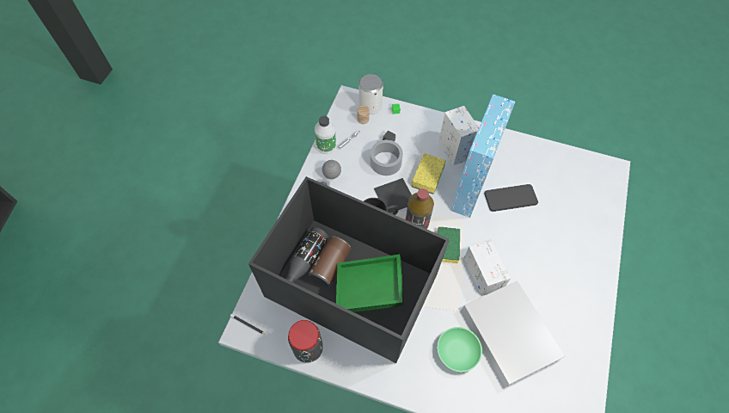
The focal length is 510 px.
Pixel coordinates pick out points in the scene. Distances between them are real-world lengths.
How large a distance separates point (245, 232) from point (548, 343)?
4.632 ft

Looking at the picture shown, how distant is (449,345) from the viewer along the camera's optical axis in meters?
1.281

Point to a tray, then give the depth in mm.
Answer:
(370, 284), 1273 mm

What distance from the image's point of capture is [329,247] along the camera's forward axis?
1340mm

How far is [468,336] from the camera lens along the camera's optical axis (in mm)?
1281

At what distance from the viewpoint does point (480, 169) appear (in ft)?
4.120

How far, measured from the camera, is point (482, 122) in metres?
1.253

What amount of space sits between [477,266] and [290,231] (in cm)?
48.4

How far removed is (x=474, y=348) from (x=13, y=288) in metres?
1.919

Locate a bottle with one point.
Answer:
(306, 254)

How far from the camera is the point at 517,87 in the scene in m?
2.677

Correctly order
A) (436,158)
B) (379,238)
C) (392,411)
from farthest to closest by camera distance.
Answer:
(392,411), (436,158), (379,238)

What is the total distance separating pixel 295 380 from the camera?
1.950 m

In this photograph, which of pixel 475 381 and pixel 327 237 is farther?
pixel 327 237

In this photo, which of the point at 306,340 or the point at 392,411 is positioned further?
the point at 392,411

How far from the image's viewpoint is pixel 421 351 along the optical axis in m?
1.277

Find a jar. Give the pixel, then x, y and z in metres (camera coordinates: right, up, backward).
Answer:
(305, 341), at (-0.133, -0.304, -1.164)

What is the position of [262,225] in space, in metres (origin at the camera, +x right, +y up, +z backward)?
(-0.450, -0.085, -2.271)

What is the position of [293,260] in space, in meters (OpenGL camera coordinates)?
(-0.183, -0.139, -1.330)

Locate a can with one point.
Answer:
(370, 92)

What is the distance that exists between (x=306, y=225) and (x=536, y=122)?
161.1 centimetres
